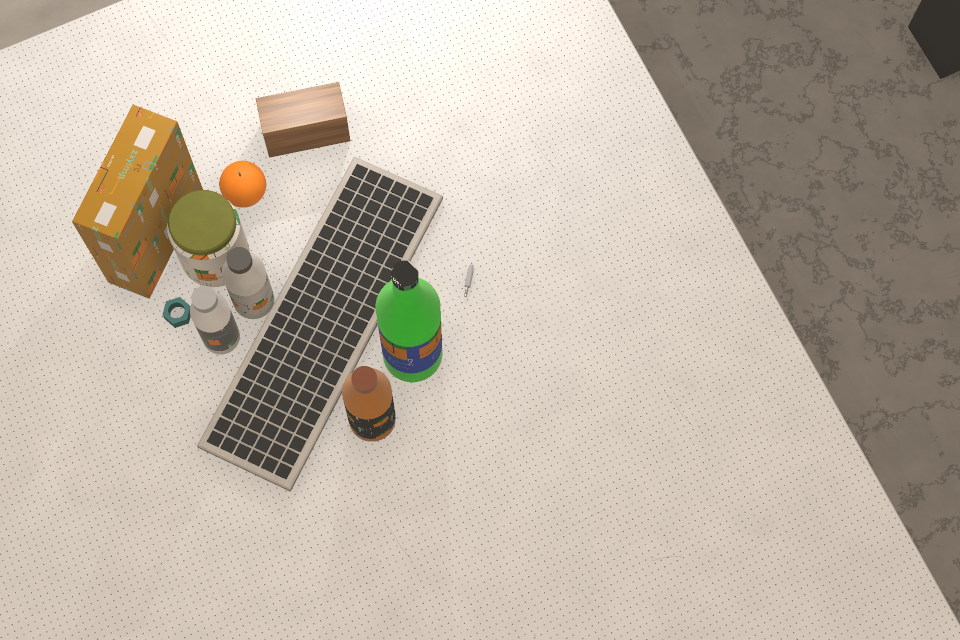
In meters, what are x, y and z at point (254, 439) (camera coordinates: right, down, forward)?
(-0.280, 0.148, 2.086)

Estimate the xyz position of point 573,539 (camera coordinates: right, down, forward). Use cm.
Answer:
(11.5, 27.0, 206.8)

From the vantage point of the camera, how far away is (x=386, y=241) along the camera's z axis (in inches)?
85.44

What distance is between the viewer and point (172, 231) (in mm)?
2055

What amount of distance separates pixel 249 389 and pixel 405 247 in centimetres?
27.1

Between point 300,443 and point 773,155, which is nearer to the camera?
point 300,443

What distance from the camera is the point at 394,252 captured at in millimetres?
2166

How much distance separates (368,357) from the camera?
2.14m

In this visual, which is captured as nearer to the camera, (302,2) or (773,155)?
(302,2)

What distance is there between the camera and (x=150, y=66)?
2264mm

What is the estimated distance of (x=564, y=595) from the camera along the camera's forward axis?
2.05m

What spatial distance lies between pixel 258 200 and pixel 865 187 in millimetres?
1228

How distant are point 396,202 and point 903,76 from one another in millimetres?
1225

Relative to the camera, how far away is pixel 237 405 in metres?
2.10

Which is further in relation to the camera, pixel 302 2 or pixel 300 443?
pixel 302 2

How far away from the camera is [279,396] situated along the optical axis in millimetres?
2107

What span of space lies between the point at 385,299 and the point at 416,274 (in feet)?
0.30
